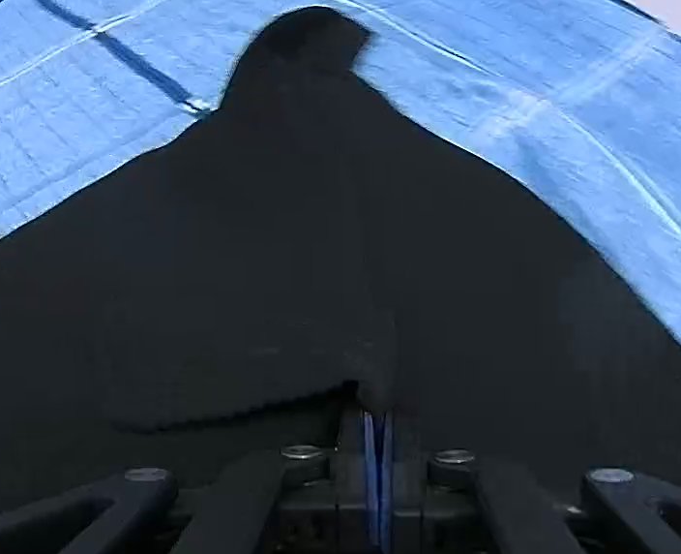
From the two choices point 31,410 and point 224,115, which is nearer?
point 31,410

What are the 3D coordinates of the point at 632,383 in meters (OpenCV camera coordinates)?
(0.084, 0.032, 0.196)

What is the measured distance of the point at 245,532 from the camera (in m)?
0.074

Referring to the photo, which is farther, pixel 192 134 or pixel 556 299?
pixel 192 134

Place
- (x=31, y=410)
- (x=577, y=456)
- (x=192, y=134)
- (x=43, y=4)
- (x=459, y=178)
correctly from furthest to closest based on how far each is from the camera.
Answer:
(x=43, y=4) > (x=192, y=134) > (x=459, y=178) > (x=31, y=410) > (x=577, y=456)

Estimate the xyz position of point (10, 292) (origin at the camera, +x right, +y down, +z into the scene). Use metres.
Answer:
(-0.118, 0.006, 0.237)

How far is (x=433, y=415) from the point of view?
189 mm

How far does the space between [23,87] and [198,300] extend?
18.3 centimetres

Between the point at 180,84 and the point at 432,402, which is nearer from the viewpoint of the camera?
the point at 432,402

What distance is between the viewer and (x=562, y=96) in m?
0.272

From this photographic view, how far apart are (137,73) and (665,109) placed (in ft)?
0.770

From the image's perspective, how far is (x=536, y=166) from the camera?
248mm

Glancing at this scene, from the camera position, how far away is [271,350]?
8.06 inches

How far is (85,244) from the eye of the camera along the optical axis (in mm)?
248

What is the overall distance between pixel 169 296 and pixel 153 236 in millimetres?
29

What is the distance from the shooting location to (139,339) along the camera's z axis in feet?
0.717

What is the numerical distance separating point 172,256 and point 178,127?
0.070 meters

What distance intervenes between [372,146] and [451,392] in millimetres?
104

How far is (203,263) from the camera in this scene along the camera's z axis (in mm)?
235

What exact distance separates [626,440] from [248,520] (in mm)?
141

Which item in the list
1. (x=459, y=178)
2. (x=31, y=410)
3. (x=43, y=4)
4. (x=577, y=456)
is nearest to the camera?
(x=577, y=456)

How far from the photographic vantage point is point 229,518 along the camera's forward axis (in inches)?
3.06

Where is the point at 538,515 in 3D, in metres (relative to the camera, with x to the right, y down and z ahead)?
(0.022, 0.027, 0.076)
